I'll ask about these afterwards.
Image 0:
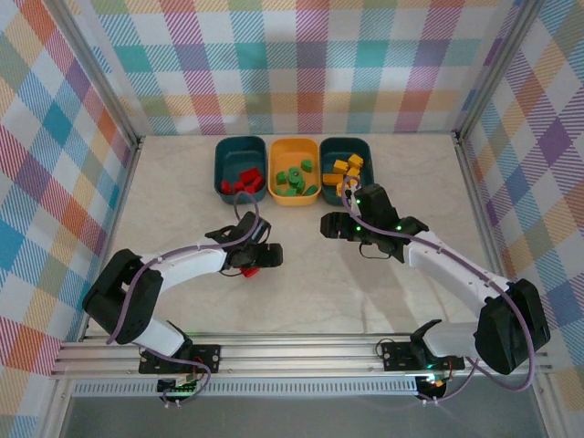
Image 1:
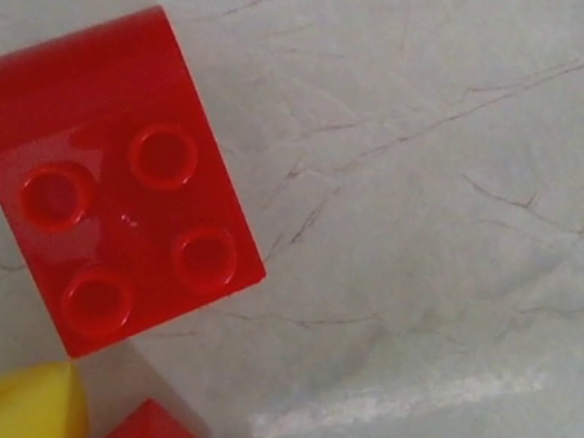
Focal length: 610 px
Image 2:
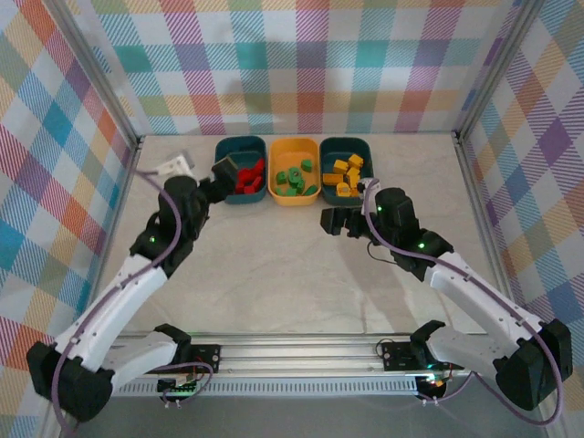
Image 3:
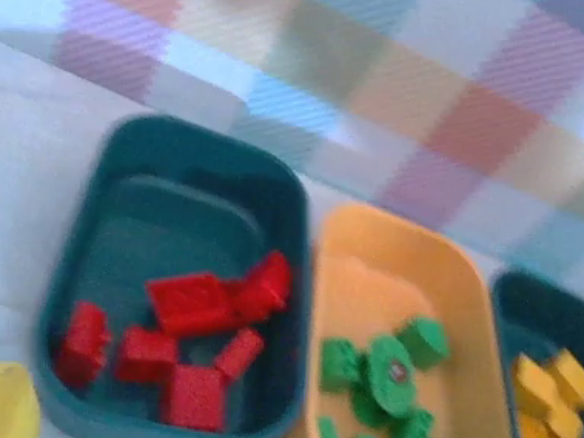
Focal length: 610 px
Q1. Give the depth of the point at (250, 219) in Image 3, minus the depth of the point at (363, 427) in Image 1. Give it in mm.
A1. 407 mm

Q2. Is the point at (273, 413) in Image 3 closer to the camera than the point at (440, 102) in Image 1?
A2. No

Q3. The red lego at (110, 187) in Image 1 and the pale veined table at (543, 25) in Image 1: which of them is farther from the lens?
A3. The pale veined table

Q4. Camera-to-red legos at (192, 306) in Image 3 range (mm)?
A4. 421 mm

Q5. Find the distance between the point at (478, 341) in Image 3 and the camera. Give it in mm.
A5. 508 mm

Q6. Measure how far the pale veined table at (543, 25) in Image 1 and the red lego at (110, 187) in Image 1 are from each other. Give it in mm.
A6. 89 mm

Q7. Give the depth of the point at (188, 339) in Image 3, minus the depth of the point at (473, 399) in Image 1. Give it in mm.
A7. 310 mm

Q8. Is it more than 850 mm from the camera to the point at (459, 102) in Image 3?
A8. No

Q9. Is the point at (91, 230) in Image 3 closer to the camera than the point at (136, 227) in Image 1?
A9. No

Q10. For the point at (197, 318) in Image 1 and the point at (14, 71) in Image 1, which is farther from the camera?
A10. The point at (197, 318) in Image 1

